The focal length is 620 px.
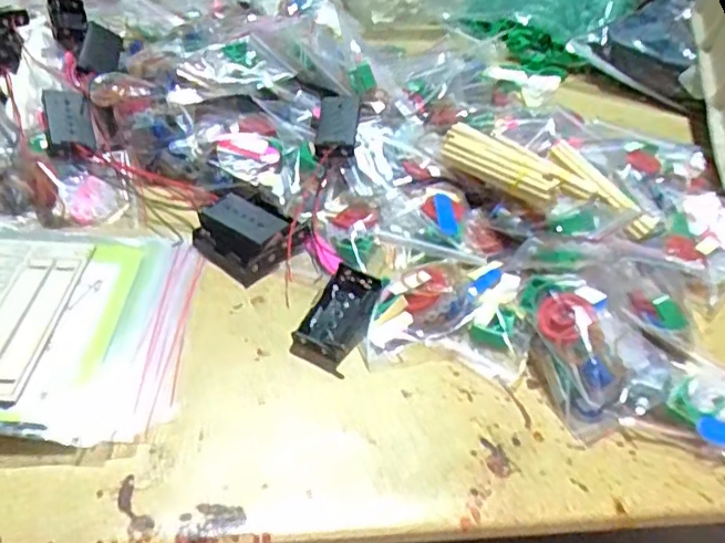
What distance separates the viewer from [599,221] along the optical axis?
0.43 meters

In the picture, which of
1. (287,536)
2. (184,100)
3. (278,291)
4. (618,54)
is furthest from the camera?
(618,54)

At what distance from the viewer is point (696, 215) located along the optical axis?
498mm

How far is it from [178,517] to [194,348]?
0.10 metres

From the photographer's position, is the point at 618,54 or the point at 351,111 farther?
the point at 618,54

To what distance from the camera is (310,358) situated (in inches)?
14.74

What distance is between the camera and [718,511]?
329 millimetres

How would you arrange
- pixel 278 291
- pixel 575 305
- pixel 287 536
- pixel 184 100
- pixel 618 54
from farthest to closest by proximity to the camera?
pixel 618 54 → pixel 184 100 → pixel 278 291 → pixel 575 305 → pixel 287 536

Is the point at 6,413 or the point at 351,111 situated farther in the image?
the point at 351,111

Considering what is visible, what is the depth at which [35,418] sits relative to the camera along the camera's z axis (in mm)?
308

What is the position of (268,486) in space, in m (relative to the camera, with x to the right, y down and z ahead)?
(-0.046, 0.106, 0.312)

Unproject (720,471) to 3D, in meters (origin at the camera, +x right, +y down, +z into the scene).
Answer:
(0.195, 0.109, 0.344)

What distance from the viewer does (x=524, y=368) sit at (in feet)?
1.27

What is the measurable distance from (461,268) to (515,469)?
6.02 inches

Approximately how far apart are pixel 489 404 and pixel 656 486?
0.10 meters

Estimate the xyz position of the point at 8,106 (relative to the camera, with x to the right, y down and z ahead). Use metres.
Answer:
(-0.285, -0.133, 0.496)

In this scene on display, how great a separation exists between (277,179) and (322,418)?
212 mm

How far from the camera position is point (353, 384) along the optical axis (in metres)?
0.37

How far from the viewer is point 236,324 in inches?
15.52

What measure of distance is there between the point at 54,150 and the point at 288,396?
0.26 meters

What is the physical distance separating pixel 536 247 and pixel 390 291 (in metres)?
0.11

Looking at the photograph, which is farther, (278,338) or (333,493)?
(278,338)

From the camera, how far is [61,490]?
298 millimetres
